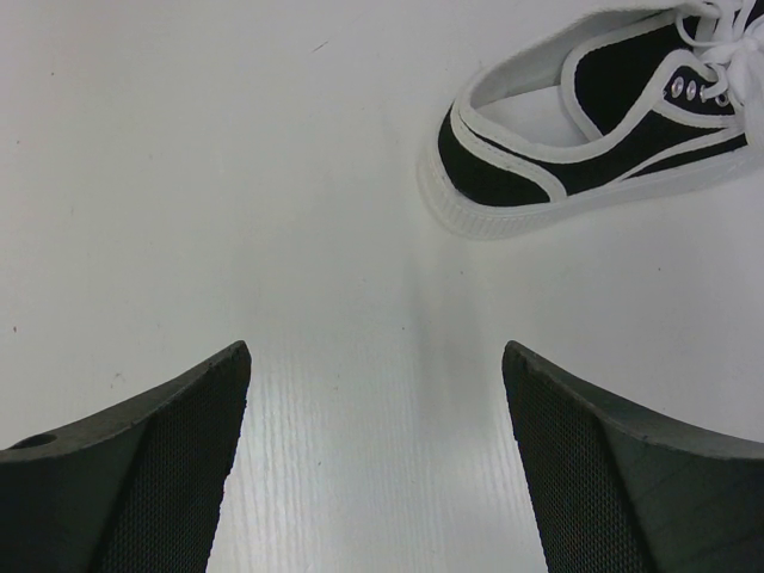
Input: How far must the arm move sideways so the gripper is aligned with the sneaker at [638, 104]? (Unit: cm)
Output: Right 11.7 centimeters
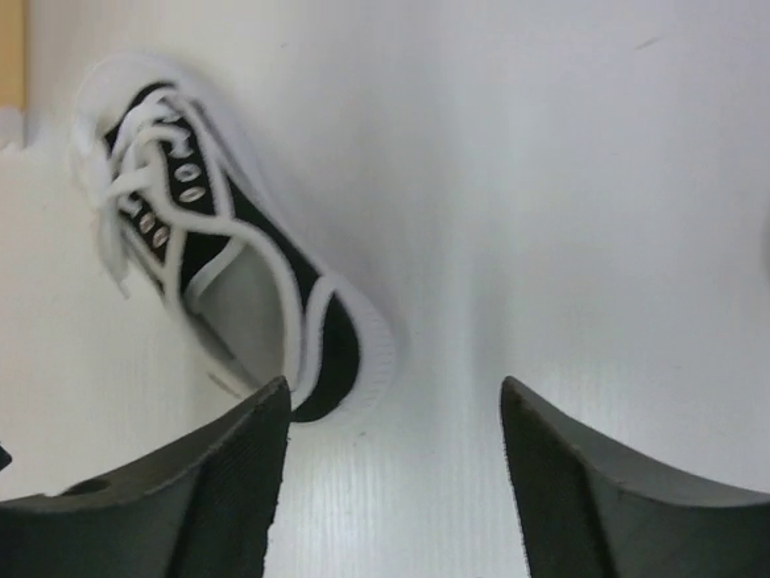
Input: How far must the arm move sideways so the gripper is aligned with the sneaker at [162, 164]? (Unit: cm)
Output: Left 10.9 centimeters
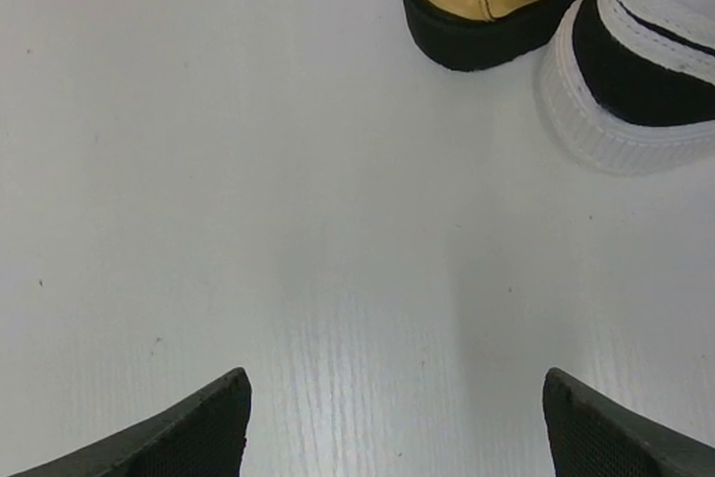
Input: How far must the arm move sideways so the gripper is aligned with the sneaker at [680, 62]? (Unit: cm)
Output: Right 9.3 centimeters
